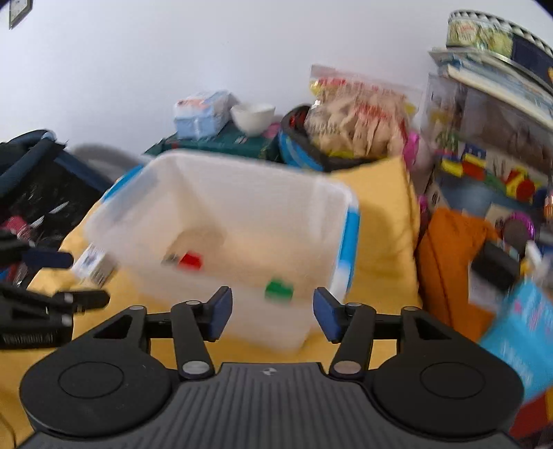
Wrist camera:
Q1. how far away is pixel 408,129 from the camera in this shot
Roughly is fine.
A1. 44 cm

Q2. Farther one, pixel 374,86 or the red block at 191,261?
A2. pixel 374,86

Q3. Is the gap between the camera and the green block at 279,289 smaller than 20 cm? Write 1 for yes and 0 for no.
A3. 0

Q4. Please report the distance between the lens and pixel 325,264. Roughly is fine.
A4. 36 cm

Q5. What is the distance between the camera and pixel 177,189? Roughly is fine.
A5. 36 cm

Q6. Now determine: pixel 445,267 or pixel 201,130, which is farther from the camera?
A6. pixel 201,130

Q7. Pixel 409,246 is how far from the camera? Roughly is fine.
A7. 36 cm

